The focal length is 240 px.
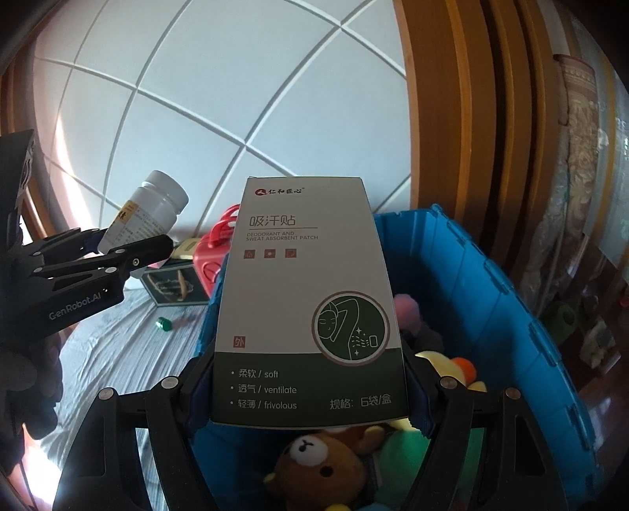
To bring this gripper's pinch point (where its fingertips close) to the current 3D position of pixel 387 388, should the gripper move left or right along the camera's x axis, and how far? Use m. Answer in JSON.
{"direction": "right", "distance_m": 0.029}

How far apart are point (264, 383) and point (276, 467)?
271 mm

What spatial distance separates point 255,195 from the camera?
136 mm

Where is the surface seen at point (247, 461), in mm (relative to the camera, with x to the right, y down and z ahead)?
(-80, 249, 234)

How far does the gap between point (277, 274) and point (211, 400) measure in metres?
0.061

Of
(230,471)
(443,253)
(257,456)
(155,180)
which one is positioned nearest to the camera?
(155,180)

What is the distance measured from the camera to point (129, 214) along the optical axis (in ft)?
0.448

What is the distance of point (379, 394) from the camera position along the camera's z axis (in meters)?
0.081

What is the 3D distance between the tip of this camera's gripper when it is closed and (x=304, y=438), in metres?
0.205

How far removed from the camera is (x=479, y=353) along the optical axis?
29.0 centimetres

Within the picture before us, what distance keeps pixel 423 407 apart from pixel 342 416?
0.029 metres

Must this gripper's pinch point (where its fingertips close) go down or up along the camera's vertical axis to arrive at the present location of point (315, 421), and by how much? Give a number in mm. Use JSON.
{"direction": "down", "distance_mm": 19}

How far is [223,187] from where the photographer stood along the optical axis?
66.0 centimetres

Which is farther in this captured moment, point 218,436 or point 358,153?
point 358,153

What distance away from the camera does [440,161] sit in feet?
1.605

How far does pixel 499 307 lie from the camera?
0.818 ft

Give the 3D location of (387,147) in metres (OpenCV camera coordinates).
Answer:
(0.212, -0.333, 0.584)

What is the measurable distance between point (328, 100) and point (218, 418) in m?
0.657

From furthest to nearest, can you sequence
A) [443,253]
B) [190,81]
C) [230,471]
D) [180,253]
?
[180,253], [190,81], [443,253], [230,471]

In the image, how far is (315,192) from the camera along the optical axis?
138 mm

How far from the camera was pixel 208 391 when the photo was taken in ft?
0.258

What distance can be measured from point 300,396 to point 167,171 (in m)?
0.773

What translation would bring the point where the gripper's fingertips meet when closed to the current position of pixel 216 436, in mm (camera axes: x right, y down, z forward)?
(-100, 141, 69)

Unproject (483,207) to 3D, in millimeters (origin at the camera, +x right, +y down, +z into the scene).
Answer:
(462, -163, 510)

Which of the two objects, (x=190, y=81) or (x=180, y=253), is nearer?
(x=190, y=81)

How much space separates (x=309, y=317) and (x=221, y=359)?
40 mm

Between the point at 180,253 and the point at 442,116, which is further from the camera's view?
the point at 180,253
